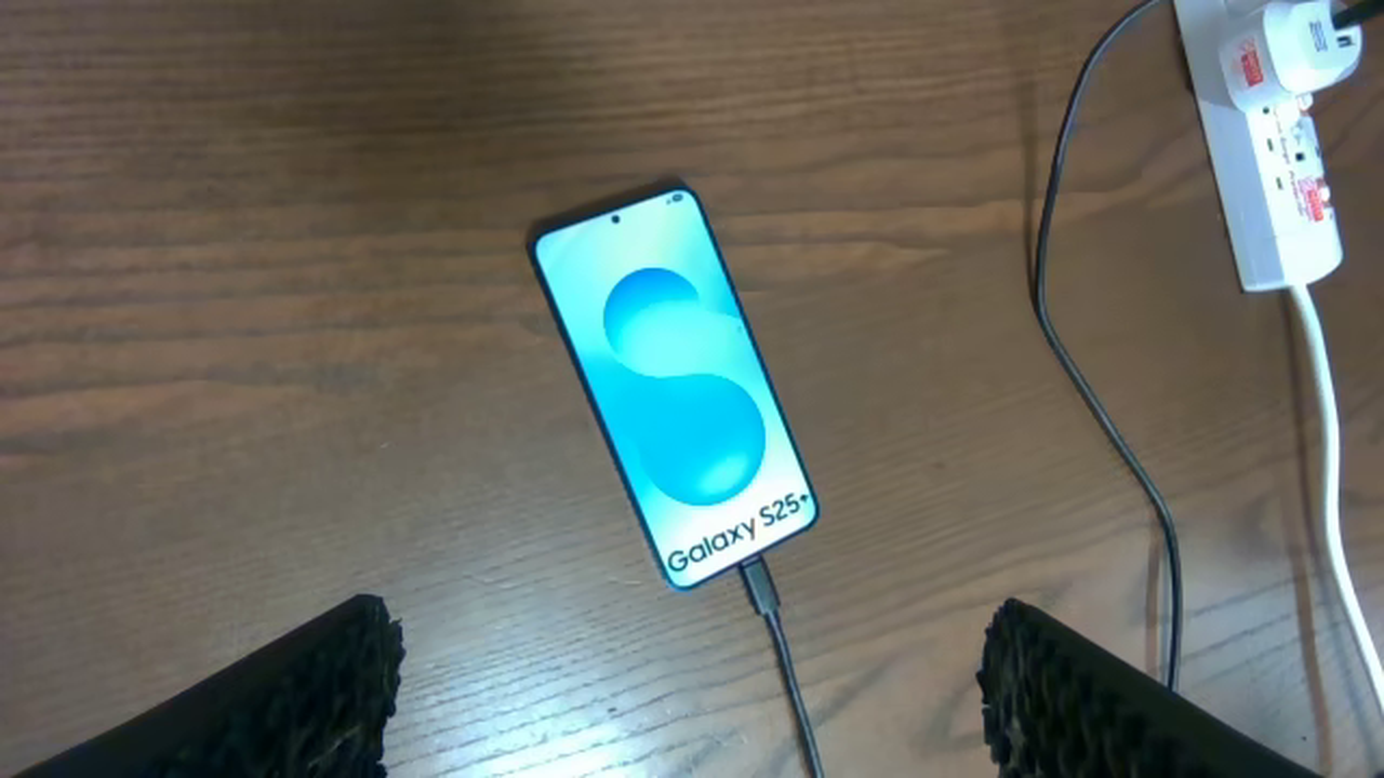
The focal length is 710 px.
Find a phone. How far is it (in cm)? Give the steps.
Location: (628, 256)
Endpoints: (604, 201), (747, 559)
Size in pixels = √((747 - 604)² + (559 - 201)²) = 386 px
Physical size ≈ 16.2 cm
Distance from the camera = focal length × physical size / size in pixels = 710 × 16.2 / 386 = 29.8 cm
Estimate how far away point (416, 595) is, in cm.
26.3
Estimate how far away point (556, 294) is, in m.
0.278
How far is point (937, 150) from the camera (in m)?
0.349
